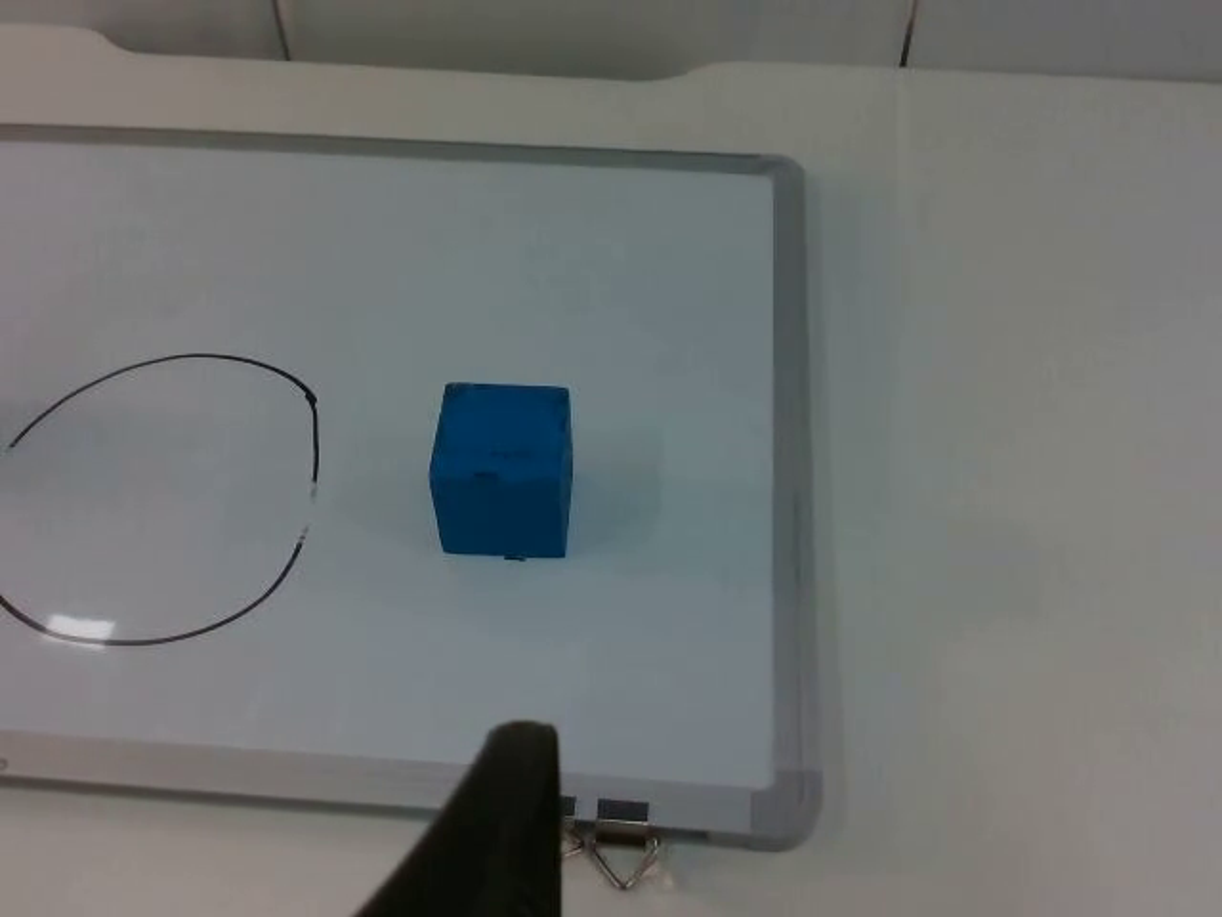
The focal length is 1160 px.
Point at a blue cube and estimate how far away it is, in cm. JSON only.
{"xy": [503, 472], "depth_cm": 42.6}
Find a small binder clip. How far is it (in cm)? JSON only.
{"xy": [621, 856], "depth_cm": 39.4}
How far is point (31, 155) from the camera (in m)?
0.653
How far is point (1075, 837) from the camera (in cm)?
39.6
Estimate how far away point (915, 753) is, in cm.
41.6
